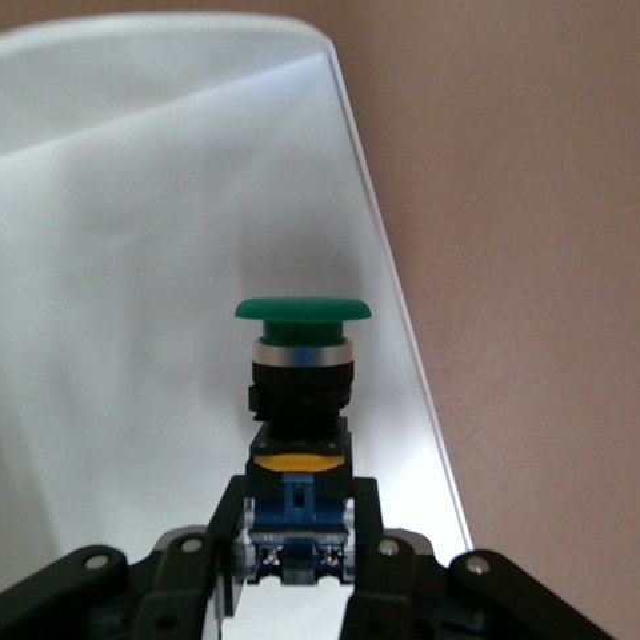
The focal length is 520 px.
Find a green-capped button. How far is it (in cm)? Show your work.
Location: (294, 320)
Edge pixels: (302, 298), (302, 344)
Size in pixels = 344 - 298 = 46 px
True size: about 1.3 cm
Depth = focal length * true size / size in pixels = 520 * 1.3 / 46 = 14.7 cm
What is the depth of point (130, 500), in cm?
21.1
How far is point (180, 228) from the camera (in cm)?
20.2
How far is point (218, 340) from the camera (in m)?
0.20
